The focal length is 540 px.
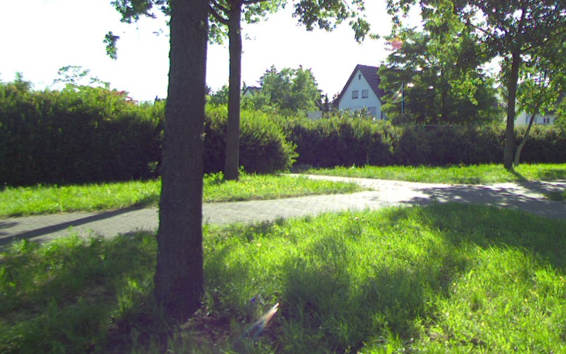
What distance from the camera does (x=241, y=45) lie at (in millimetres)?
12850

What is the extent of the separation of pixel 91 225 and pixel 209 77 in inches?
115

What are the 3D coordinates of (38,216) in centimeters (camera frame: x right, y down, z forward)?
(-344, 53, 798)

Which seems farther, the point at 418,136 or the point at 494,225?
the point at 418,136

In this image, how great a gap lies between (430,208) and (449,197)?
1.68m

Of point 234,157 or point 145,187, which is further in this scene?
point 234,157

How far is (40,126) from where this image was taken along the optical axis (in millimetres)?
13278

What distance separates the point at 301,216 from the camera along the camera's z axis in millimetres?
8040

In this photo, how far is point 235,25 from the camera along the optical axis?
41.6ft

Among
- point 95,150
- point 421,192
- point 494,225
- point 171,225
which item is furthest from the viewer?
point 95,150

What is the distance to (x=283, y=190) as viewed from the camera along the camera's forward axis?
11135mm

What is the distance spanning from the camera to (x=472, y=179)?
15.7 metres

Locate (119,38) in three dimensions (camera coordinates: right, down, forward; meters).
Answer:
(-3.80, -3.12, 12.81)

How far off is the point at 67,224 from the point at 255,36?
22.6ft

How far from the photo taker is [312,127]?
25.3 metres

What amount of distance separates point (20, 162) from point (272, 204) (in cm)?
677

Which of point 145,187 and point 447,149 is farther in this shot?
point 447,149

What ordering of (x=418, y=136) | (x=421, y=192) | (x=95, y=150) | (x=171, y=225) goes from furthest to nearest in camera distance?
(x=418, y=136) → (x=95, y=150) → (x=421, y=192) → (x=171, y=225)

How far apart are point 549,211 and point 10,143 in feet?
38.2

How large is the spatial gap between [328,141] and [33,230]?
62.3 ft

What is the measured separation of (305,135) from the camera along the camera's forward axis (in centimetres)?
2505

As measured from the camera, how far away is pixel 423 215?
808 centimetres

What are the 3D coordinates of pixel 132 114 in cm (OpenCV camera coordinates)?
(-394, -159, 1449)
